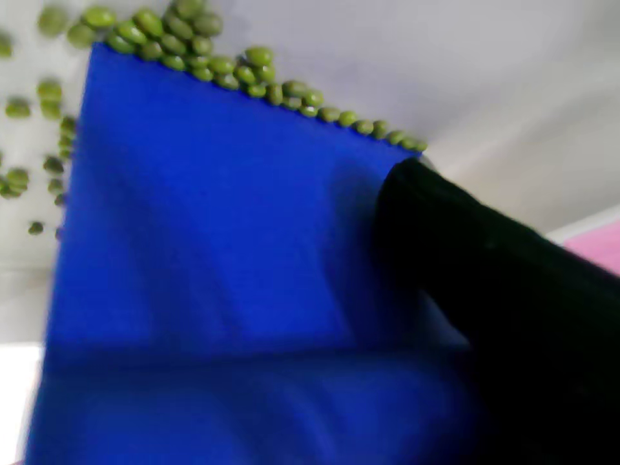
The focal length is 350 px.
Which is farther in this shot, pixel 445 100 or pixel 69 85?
pixel 445 100

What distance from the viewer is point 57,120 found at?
0.100 meters

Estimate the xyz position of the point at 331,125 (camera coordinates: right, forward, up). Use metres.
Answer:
(0.007, 0.114, 0.034)

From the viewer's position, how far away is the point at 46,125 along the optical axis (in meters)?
0.101

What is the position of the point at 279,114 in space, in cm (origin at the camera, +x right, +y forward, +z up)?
(-0.9, 10.3, 3.4)

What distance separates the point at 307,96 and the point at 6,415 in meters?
0.413

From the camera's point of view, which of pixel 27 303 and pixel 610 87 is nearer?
pixel 610 87

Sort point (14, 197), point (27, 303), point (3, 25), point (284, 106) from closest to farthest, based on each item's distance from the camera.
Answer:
point (3, 25) → point (284, 106) → point (14, 197) → point (27, 303)

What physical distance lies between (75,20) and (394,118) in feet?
0.300

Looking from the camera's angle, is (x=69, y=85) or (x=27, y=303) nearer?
(x=69, y=85)

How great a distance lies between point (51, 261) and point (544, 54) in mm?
225

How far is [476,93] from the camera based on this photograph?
0.375 ft

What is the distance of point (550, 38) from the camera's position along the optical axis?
98 mm

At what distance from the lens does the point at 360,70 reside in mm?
100

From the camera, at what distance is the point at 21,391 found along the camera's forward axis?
336mm

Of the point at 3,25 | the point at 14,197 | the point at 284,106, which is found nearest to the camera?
the point at 3,25

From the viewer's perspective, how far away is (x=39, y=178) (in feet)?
0.397

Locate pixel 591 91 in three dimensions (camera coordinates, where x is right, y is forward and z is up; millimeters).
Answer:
(96, 121, 48)

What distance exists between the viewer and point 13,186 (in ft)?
0.397

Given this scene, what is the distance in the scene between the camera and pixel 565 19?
9.3 cm

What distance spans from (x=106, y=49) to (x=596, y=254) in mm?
342

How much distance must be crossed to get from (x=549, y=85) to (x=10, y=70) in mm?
154
